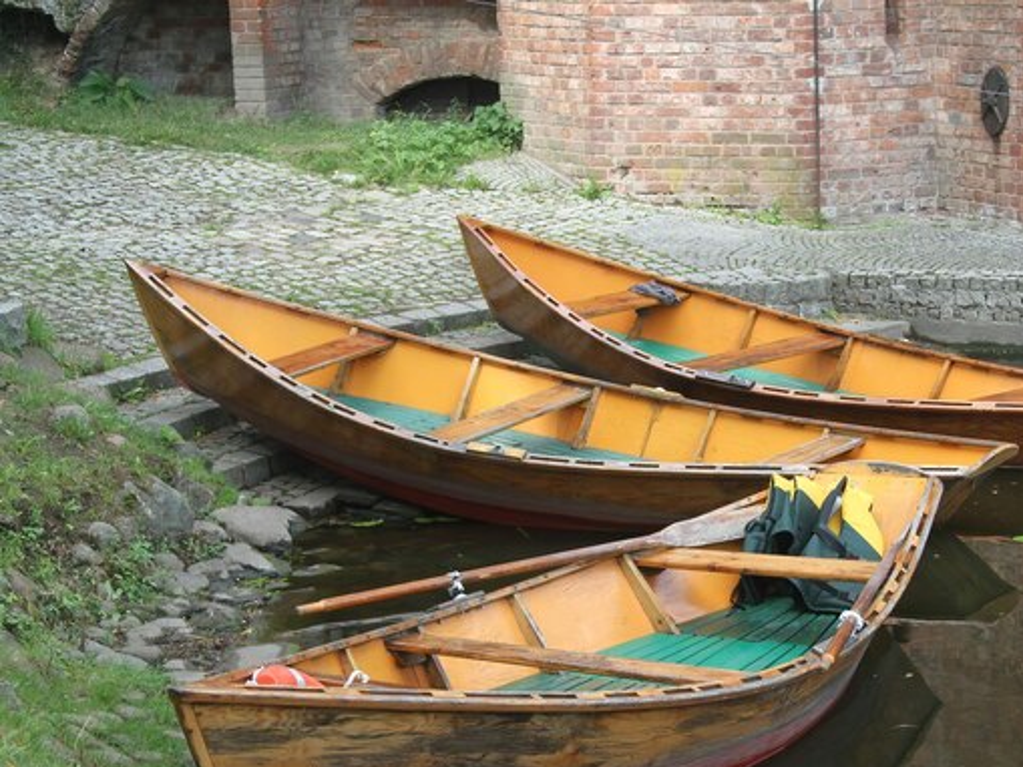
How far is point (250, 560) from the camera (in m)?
10.617
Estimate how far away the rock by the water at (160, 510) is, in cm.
1050.8
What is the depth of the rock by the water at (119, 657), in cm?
893.0
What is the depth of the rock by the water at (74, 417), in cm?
1077.3
